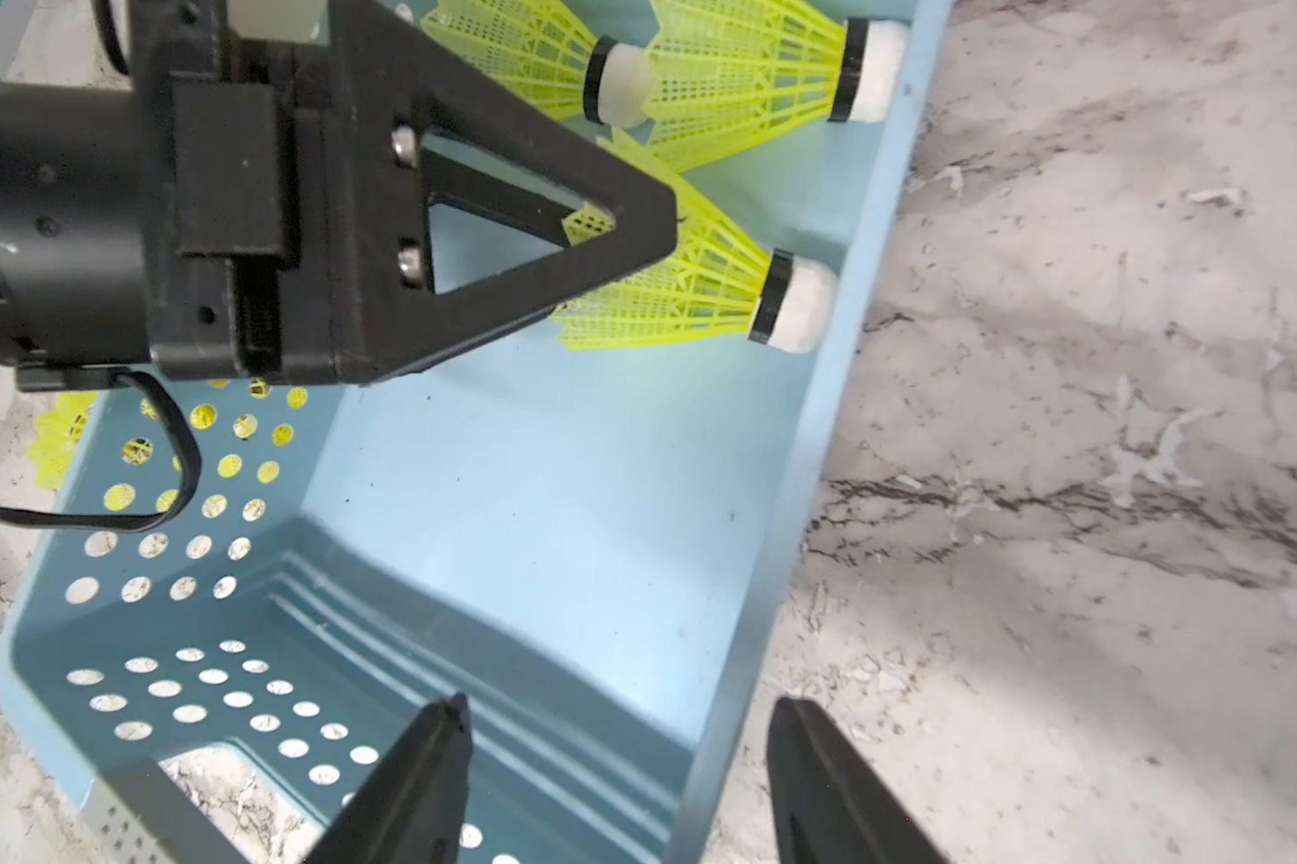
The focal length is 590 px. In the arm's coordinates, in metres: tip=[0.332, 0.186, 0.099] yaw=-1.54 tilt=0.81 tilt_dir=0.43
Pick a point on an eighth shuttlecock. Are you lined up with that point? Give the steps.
Eighth shuttlecock: pixel (717, 290)
Going straight down, the gripper lands at: (720, 668)
Gap right in the picture ≈ 0.011 m
Gap up in the picture ≈ 0.097 m
Picture right, in the arm's axes = (cos(yaw), sin(yaw)) = (cos(-1.54), sin(-1.54)) = (0.031, -1.000)
Picture up, in the arm's axes = (-sin(yaw), cos(yaw)) = (1.000, 0.031)
Move = gap right × picture right + gap up × picture up = 0.011 × (0.031, -1.000) + 0.097 × (1.000, 0.031) = (0.097, -0.008) m
Goal = tip + move = (0.332, 0.186) + (0.097, -0.008) = (0.429, 0.178) m
Distance to move = √(0.097² + (-0.008)²) = 0.097 m
Lined up (within 0.02 m)? 0.097 ≥ 0.02, so no
